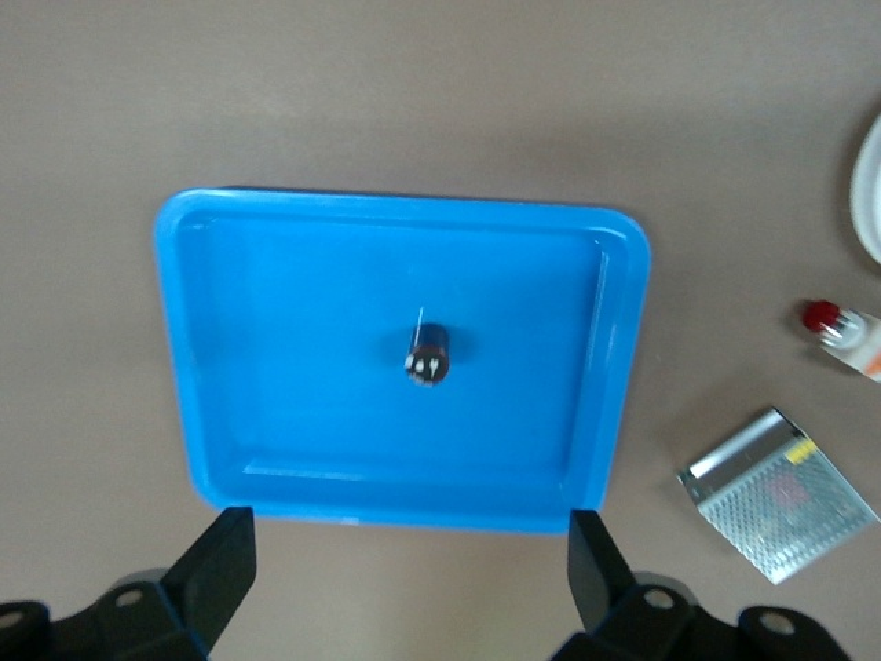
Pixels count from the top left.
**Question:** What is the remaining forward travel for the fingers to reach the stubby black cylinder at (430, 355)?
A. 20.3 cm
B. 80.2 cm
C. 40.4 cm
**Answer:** A

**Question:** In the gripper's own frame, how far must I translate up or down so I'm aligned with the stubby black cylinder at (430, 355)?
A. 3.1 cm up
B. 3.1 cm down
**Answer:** A

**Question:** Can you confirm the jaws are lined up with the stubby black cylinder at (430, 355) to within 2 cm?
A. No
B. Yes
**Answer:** A

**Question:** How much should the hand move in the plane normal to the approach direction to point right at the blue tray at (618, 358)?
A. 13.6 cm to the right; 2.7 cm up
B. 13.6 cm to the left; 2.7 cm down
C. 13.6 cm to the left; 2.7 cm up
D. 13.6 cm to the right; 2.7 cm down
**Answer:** A

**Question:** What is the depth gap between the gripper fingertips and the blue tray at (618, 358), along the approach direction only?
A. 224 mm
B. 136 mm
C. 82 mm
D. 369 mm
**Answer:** A

